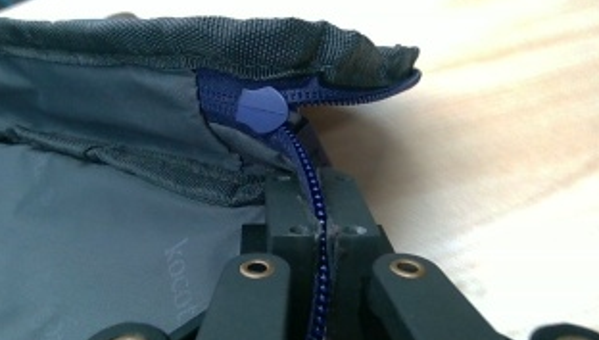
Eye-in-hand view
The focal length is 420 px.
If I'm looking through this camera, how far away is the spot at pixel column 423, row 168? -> 162 millimetres
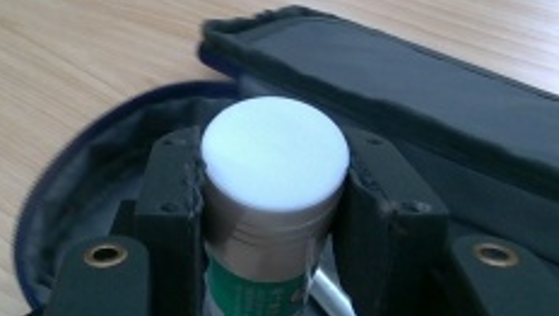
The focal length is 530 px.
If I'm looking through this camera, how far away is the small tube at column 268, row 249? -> 92 millimetres
